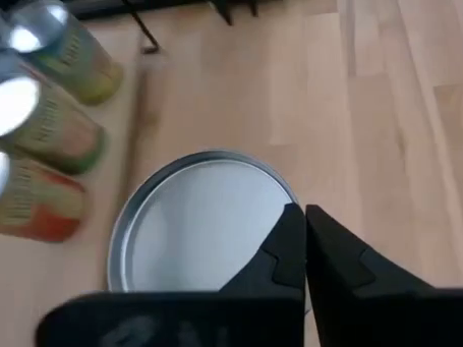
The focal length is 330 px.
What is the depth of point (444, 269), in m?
0.303
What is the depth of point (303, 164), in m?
0.367
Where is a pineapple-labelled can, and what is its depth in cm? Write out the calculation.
Pixel: (13, 198)
Edges: (10, 234), (22, 156)
Size in the image = √((22 - 10)² + (234 - 156)²) = 79 px
Real size ≈ 6.6 cm
Depth = focal length · real size / size in the image = 330 · 6.6 / 79 = 27.6 cm
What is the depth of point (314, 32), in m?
0.436
